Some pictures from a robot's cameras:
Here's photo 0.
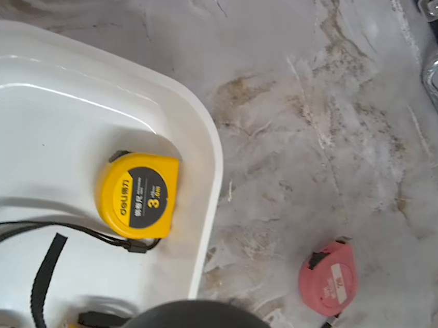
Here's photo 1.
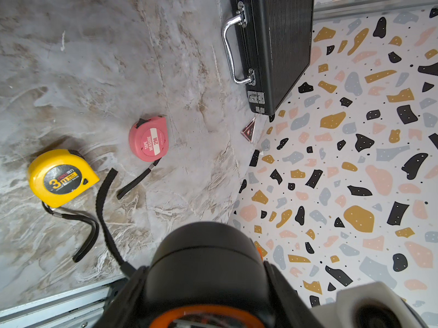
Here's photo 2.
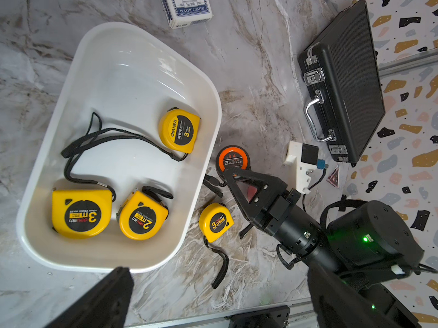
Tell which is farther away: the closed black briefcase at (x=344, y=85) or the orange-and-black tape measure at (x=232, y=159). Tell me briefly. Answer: The closed black briefcase lies farther out.
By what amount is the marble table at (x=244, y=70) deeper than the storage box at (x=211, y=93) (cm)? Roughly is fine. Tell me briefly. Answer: Estimated 10 cm.
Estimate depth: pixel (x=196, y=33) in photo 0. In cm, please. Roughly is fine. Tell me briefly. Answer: 27 cm, roughly.
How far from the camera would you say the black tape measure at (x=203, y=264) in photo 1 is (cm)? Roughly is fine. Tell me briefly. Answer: About 7 cm.
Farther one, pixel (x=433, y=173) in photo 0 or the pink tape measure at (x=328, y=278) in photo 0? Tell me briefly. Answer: Pixel (x=433, y=173) in photo 0 lies farther out.
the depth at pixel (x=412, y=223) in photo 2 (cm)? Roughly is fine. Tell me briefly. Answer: I'd say 49 cm.
